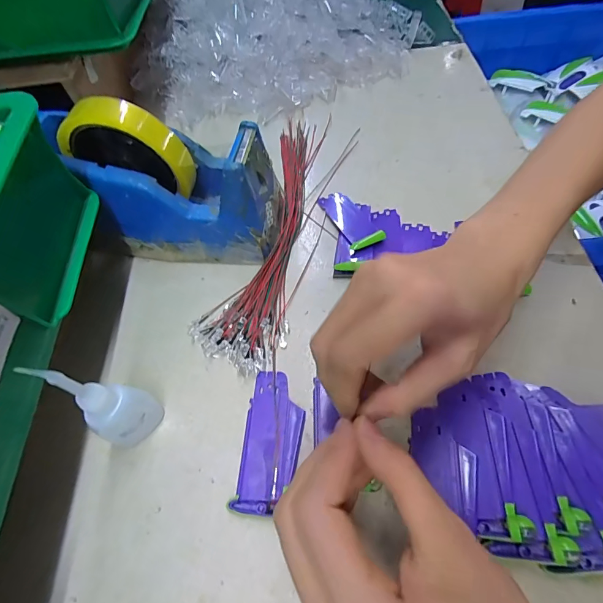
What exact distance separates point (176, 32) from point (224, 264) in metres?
0.340

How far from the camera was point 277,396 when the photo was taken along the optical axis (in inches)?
9.97

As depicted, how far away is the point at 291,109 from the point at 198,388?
32.3cm

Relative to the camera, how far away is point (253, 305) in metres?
0.288

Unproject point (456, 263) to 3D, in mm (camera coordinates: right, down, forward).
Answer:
(75, -18, 178)

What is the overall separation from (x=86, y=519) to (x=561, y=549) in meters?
0.267

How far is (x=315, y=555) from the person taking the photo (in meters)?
0.131

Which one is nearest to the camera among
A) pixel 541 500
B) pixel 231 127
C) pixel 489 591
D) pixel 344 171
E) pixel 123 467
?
pixel 489 591

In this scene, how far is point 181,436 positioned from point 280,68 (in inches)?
15.71

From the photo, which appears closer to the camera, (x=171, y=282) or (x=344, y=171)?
(x=171, y=282)

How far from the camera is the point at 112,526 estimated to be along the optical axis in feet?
0.732

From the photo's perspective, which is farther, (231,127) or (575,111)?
(231,127)

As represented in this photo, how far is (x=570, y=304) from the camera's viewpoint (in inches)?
10.77

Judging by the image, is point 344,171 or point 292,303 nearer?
point 292,303

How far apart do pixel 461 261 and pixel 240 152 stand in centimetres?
16.7

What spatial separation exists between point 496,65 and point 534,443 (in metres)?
0.672

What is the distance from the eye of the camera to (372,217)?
1.079 feet

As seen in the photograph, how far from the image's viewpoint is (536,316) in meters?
0.274

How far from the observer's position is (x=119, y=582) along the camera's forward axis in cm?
20.9

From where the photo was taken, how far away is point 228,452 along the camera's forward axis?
242 mm

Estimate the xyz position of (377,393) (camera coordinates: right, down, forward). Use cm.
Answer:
(3.7, 4.5, 17.8)

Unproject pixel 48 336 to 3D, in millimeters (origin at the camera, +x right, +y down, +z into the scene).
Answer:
(-146, 20, 210)

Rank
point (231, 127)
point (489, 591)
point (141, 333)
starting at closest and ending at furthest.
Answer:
point (489, 591)
point (141, 333)
point (231, 127)
